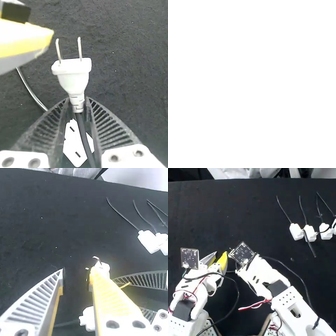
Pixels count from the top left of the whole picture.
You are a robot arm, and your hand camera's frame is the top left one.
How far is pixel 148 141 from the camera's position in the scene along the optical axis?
19.7 cm

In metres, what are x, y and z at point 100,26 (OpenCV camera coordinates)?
(0.026, -0.089, 0.247)

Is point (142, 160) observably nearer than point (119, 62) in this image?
Yes

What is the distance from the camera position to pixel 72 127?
17.7cm

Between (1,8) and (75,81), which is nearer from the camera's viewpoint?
(1,8)

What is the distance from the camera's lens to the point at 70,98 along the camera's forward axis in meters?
0.124

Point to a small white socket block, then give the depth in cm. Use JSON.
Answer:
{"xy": [73, 146], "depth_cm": 17.1}

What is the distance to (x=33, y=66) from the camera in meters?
0.203

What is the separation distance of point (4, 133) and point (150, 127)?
0.172 metres

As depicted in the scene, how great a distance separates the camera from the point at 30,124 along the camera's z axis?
180 millimetres

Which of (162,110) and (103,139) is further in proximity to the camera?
(162,110)

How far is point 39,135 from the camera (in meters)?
0.086

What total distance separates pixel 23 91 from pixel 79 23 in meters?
0.130

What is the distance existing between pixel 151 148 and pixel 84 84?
0.140 metres

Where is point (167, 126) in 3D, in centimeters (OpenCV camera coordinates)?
(11.0, 5.6, 20.9)

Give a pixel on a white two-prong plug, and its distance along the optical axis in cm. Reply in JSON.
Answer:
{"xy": [71, 71], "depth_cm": 10.4}

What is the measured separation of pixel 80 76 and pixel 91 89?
0.101m

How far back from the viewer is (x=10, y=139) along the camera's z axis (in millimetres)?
171

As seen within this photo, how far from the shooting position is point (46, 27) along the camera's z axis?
0.745 feet
